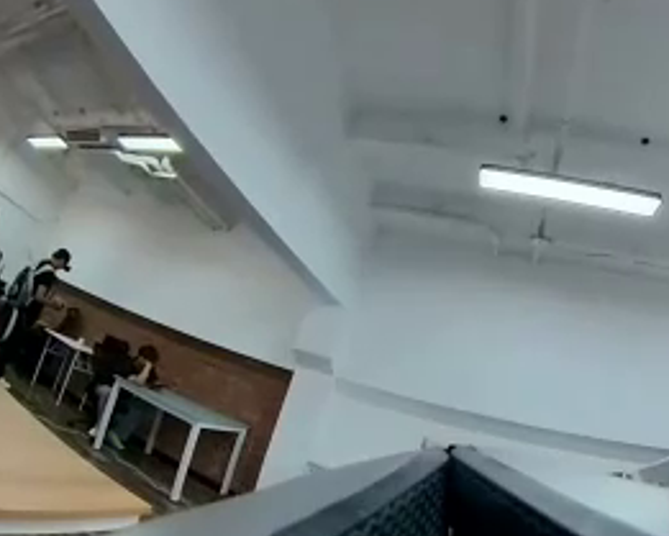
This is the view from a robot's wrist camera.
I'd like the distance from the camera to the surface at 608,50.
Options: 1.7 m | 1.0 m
1.7 m

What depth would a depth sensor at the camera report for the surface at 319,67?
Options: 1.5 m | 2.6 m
2.6 m

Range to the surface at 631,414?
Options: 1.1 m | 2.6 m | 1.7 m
2.6 m

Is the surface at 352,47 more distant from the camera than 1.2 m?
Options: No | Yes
Yes

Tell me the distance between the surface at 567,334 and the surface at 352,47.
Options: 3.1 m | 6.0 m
3.1 m

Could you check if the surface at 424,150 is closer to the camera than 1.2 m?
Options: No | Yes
No

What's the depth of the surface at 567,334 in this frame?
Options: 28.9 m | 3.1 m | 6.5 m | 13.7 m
3.1 m

